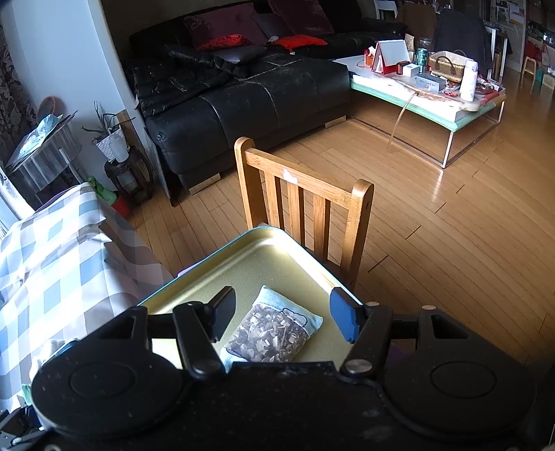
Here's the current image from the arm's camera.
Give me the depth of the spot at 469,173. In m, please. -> 0.942 metres
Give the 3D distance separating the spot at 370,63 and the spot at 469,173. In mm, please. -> 825 millimetres
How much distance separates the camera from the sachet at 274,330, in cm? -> 24.3 centimetres
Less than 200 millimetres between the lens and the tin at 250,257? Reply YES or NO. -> NO
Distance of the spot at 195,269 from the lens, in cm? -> 31.0 centimetres
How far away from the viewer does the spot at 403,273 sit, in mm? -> 703 millimetres
